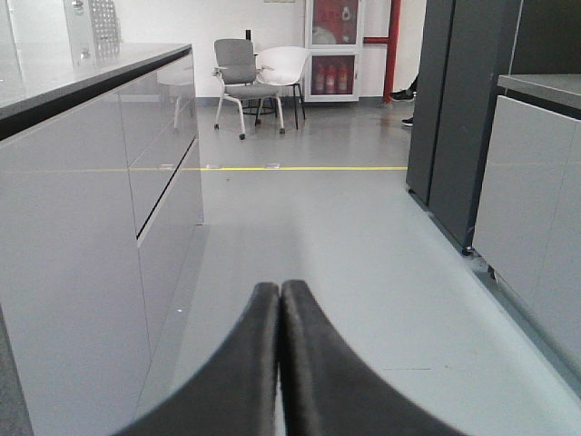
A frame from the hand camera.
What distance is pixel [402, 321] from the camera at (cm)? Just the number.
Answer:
165.5
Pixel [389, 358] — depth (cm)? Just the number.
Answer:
146.9
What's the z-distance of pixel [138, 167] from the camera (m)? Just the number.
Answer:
1.172
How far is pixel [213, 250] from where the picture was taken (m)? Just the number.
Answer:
2.162
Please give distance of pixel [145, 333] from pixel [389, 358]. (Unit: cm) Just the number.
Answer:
77.8
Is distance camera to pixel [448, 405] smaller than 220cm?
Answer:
yep
